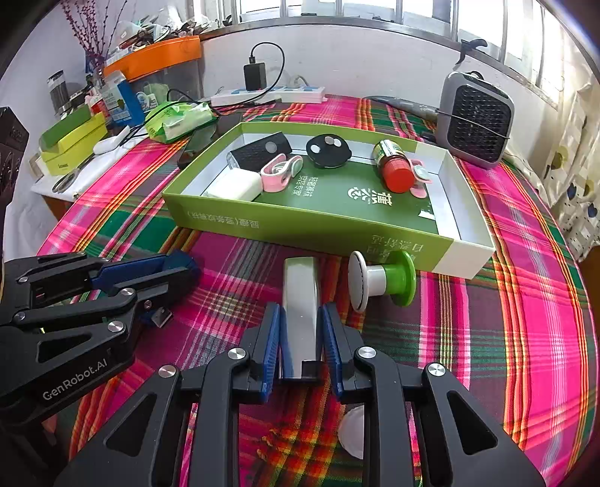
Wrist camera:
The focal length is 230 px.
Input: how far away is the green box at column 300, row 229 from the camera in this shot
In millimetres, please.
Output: About 139 mm
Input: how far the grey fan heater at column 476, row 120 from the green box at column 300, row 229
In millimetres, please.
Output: About 294 mm
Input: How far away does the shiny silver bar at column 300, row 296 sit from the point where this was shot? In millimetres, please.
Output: About 124 mm
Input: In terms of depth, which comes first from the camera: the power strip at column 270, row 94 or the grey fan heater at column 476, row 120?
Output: The grey fan heater
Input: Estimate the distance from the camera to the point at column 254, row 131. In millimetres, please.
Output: About 237 mm
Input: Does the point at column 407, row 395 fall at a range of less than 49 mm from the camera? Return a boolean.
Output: False
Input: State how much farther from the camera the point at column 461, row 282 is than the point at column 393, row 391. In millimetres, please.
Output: About 77 mm
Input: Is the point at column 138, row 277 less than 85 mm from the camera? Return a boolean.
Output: False
